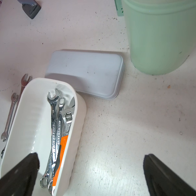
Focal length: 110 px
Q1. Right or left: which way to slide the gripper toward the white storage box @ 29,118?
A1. Left, I think.

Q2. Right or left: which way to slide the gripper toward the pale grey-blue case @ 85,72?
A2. Left, I think.

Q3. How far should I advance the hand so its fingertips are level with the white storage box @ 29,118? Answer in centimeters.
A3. It's 18.1 cm.

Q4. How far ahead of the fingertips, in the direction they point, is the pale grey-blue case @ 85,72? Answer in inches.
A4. Around 7.5 in forward.

